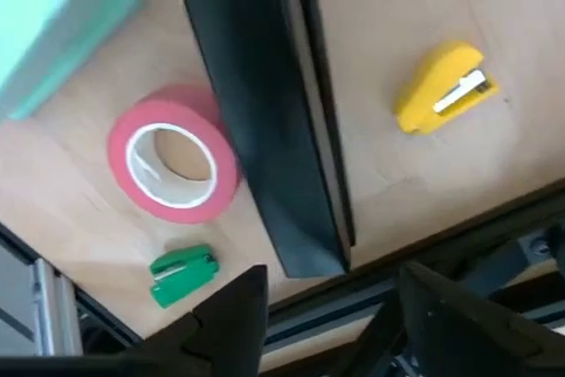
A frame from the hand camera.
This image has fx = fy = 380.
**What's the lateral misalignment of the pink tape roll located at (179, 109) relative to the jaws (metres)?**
0.059 m left

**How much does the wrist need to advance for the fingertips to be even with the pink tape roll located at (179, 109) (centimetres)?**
6.8 cm

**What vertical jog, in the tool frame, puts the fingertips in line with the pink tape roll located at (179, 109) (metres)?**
0.041 m up

